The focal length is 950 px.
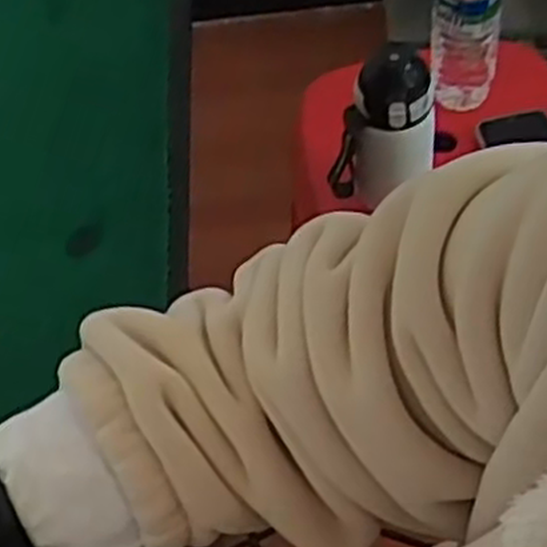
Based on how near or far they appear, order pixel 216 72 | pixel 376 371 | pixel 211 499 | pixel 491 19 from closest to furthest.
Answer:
pixel 376 371, pixel 211 499, pixel 491 19, pixel 216 72

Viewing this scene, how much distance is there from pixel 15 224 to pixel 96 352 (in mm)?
190

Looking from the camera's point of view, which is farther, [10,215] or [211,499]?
[10,215]

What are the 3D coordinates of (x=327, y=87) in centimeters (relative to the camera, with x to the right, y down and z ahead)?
(5.9, -20.4, 105.0)

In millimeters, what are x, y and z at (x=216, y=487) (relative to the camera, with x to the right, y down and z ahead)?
(-24, 92, 408)

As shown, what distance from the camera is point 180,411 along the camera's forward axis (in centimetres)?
40.2

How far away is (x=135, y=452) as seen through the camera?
0.40 meters

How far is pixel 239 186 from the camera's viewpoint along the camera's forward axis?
164.9 cm

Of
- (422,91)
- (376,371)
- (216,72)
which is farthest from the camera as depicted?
(216,72)

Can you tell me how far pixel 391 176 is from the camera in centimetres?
91.7

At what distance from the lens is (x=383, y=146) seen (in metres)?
0.87

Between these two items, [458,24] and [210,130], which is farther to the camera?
[210,130]

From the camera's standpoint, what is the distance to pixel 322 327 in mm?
375

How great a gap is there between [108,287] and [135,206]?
57 mm

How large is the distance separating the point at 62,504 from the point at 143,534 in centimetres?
3.7

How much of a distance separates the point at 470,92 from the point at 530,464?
2.356 feet

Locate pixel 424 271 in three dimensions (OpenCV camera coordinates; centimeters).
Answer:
(5.7, -0.1, 36.1)

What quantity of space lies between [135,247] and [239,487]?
0.20 meters

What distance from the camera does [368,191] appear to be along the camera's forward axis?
92.5 centimetres

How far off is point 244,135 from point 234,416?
1.27 meters

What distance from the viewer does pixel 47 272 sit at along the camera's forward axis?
0.56 meters

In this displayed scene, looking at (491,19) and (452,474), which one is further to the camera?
(491,19)

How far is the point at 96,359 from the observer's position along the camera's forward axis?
42.1 cm
